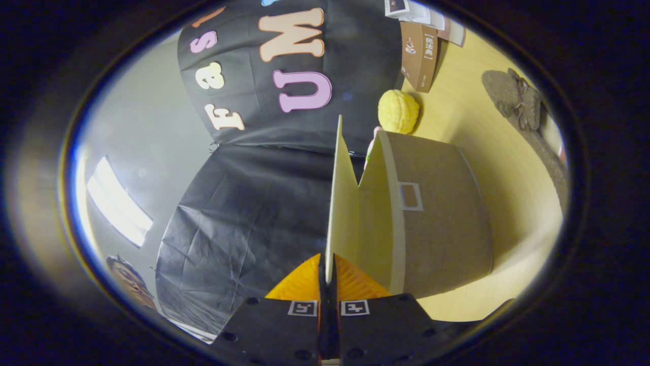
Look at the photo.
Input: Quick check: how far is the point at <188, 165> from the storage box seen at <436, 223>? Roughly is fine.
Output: 1632 mm
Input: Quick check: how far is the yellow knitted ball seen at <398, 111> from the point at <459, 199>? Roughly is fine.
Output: 326 mm
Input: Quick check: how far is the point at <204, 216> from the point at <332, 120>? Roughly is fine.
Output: 991 mm
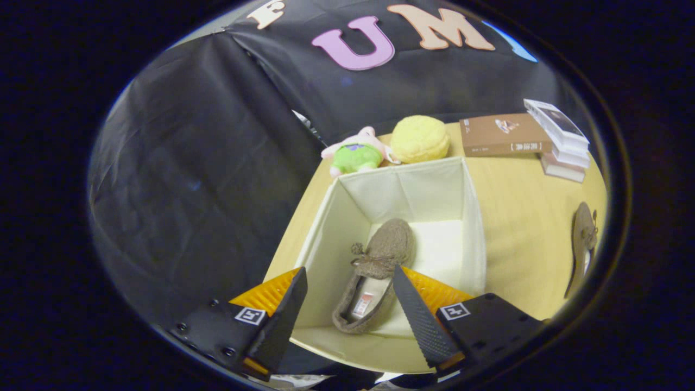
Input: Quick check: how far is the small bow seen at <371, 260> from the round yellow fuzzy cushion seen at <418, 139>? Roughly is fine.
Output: 321 mm
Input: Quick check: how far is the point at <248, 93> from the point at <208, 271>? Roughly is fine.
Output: 771 mm
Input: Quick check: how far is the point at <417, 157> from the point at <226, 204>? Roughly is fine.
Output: 567 mm
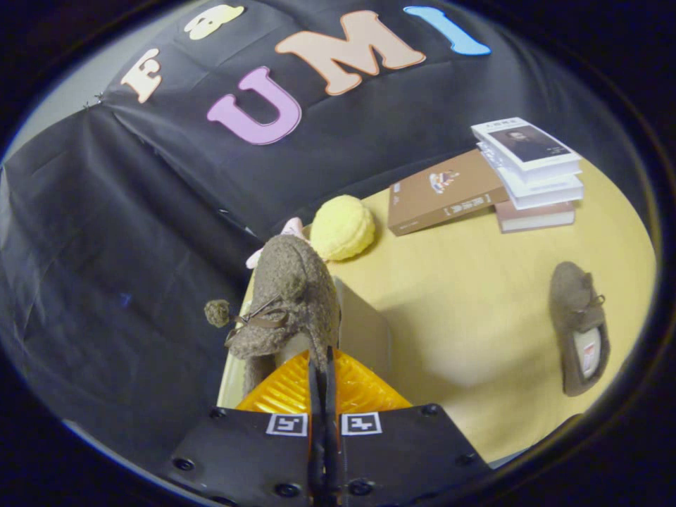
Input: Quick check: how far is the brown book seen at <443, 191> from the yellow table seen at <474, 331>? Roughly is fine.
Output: 312 mm
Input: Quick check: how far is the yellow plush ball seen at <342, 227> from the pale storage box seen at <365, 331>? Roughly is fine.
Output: 274 mm
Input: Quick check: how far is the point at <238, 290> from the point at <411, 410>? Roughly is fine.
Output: 865 mm
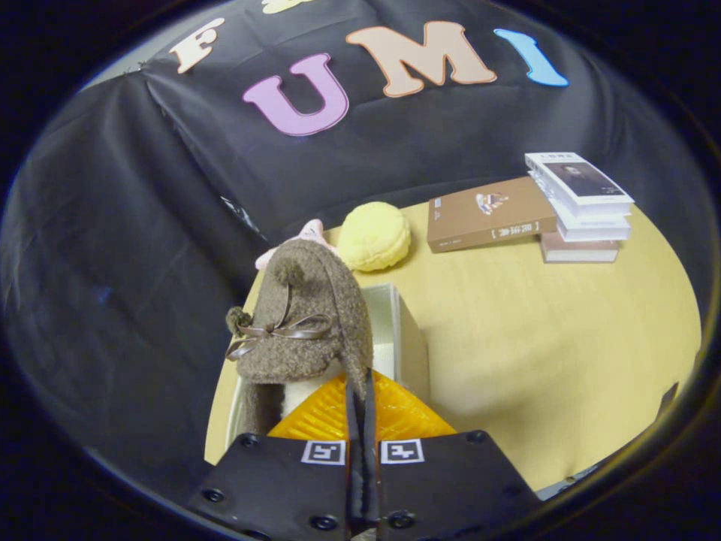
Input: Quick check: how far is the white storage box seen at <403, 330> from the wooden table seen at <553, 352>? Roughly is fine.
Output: 243 mm
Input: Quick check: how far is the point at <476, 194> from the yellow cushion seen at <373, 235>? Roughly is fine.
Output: 269 mm
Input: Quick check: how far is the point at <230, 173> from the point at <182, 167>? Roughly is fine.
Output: 195 mm
